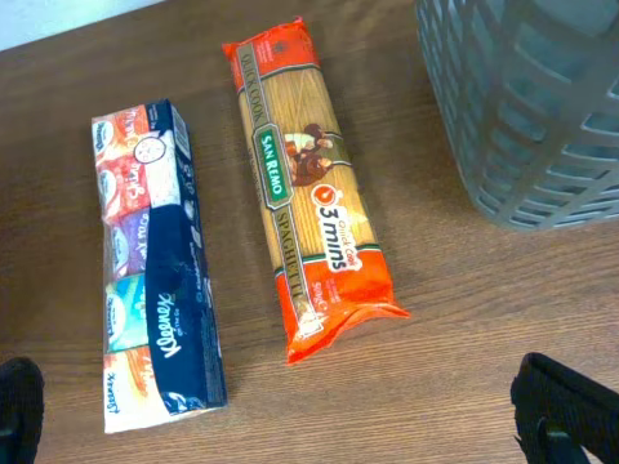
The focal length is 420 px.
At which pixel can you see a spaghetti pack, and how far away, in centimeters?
(310, 181), 33.4 centimeters

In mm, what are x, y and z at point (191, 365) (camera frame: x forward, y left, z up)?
(287, 82, -92)

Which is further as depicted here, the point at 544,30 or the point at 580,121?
the point at 580,121

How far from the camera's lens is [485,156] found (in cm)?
23.0

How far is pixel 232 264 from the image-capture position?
362 mm

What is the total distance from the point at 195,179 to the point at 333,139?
0.139 meters

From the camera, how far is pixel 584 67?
126 millimetres

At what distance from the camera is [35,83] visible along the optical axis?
1.591 feet

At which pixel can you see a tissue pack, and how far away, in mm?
(155, 258), 313 mm

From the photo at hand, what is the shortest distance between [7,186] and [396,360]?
43.5 cm

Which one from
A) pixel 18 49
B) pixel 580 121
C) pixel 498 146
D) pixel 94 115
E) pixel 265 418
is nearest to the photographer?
pixel 580 121

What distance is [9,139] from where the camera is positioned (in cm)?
46.3

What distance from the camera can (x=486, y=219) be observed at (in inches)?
13.14

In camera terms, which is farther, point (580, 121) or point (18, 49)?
point (18, 49)

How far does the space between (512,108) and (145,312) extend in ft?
0.853

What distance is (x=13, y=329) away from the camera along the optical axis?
383 mm

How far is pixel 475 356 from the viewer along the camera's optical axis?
0.996 feet

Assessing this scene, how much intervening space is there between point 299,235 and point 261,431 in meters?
0.151

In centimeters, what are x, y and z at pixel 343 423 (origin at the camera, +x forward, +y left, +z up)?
(30.6, -2.5, -14.0)
